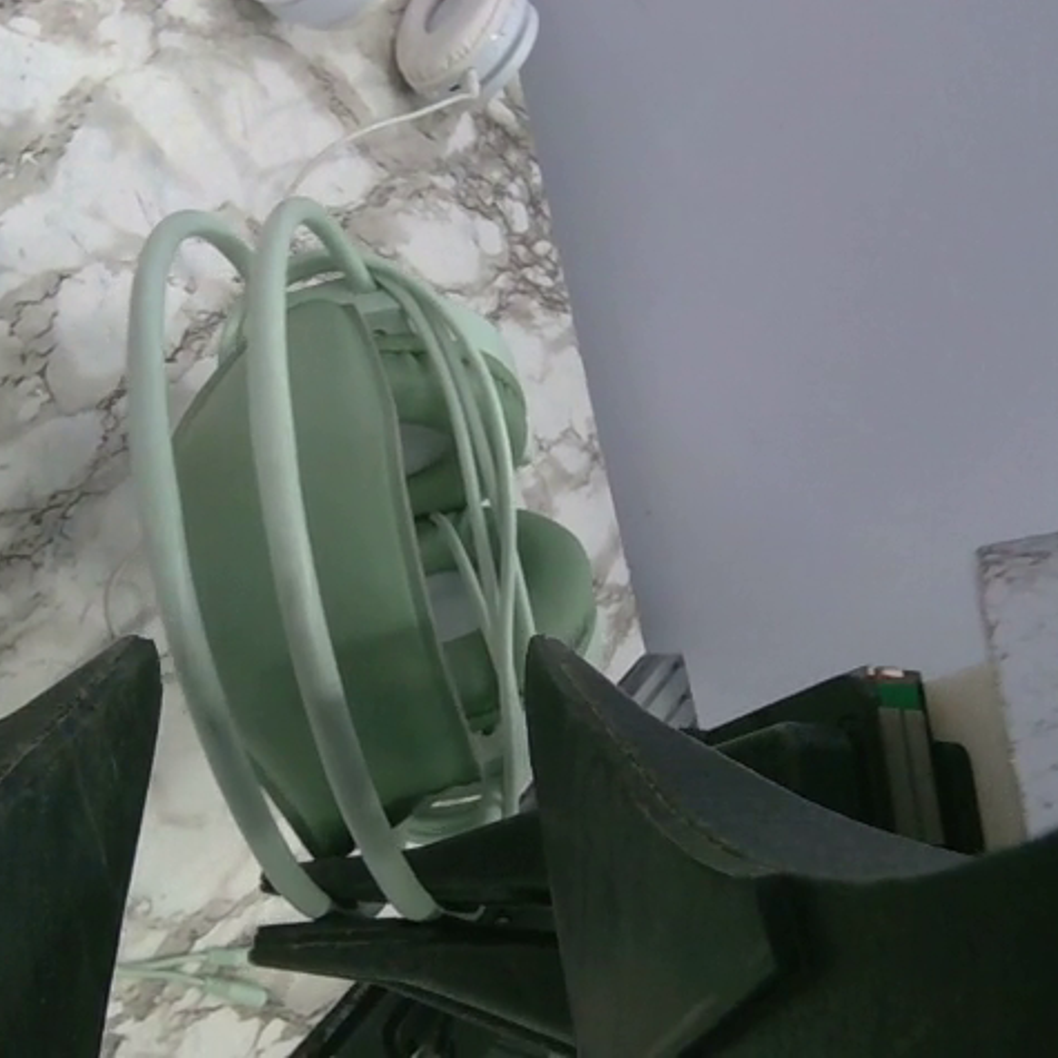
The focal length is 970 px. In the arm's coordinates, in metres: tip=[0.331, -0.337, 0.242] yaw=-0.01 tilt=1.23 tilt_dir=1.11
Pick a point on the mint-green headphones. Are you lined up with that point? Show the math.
Mint-green headphones: at (361, 573)
Where the gripper would land, going straight down: (340, 656)
Gap right in the image ~ 0.020 m
Gap up in the image ~ 0.015 m
Image right, in the arm's axes = (cos(yaw), sin(yaw)) = (cos(-0.01), sin(-0.01)) = (1.000, -0.010)
Image up, in the arm's axes = (-sin(yaw), cos(yaw)) = (0.010, 1.000)
Move = gap right * image right + gap up * image up = 0.020 * (1.000, -0.010) + 0.015 * (0.010, 1.000) = (0.020, 0.015) m
New position = tip + move = (0.331, -0.337) + (0.020, 0.015) = (0.351, -0.322) m
Distance to move = sqrt(0.020**2 + 0.015**2) = 0.025 m
Lined up (within 0.02 m)? 0.025 >= 0.02, so no
